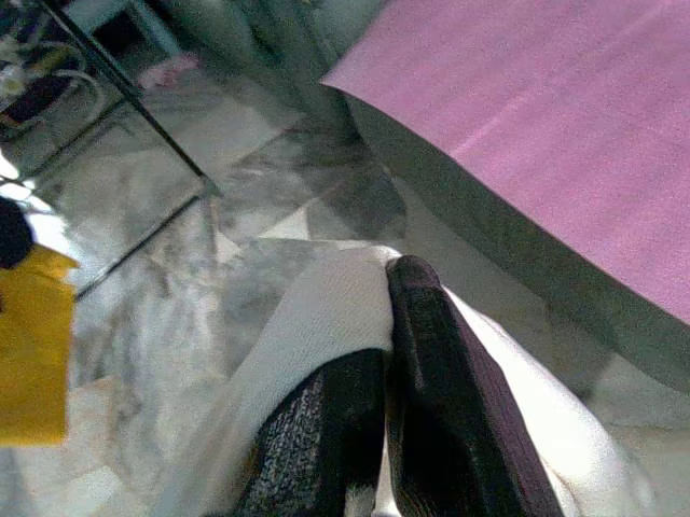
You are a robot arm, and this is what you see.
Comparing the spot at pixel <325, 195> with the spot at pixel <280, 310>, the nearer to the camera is the spot at pixel <280, 310>.
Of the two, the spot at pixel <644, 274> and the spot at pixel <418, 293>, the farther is the spot at pixel <644, 274>.
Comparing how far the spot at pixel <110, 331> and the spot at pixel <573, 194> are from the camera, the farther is the spot at pixel <110, 331>.
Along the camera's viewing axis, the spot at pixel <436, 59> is forty-six centimetres out.
